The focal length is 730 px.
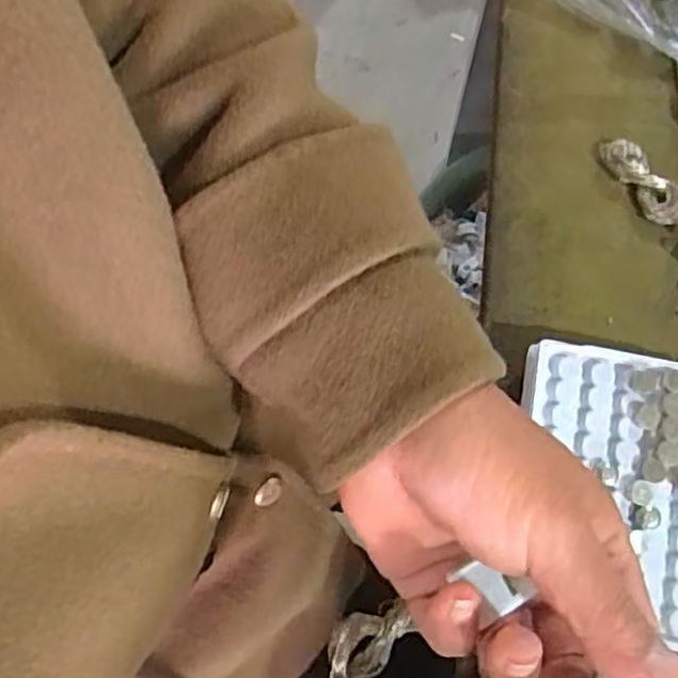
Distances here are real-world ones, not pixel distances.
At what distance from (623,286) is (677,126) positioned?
9.8 cm

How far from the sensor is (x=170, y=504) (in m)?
0.241

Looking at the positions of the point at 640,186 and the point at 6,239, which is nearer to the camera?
the point at 6,239

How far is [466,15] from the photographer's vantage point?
1169 mm

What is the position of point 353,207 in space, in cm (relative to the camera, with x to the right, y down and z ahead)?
(0.5, -4.2, 23.2)

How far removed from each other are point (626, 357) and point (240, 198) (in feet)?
0.682

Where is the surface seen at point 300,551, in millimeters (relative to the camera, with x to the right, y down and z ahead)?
(-20, 115, 396)

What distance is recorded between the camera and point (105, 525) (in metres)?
0.226

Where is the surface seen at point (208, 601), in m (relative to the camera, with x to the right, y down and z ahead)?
(-0.065, 0.132, 0.373)

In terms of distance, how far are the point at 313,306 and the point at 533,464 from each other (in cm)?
8.3

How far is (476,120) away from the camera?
908 millimetres

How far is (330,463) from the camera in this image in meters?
0.226

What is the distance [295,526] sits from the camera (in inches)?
15.35

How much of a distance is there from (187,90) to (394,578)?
18.0 cm

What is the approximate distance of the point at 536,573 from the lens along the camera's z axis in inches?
8.14

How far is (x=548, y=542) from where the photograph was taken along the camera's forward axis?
204 millimetres

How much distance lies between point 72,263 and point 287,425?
0.191m

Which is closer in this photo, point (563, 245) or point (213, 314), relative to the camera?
point (213, 314)

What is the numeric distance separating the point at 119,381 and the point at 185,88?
101mm

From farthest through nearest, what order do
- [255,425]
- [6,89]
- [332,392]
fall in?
1. [255,425]
2. [332,392]
3. [6,89]

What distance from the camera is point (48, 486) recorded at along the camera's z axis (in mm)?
215

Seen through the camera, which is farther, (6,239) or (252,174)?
(252,174)

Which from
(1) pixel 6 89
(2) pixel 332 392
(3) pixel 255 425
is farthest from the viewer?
(3) pixel 255 425
